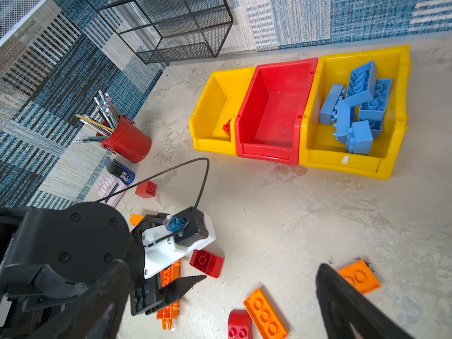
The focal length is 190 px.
(1) How far is the fingertip position from the square orange brick (cm)? Digits only.
Solution: 25.1
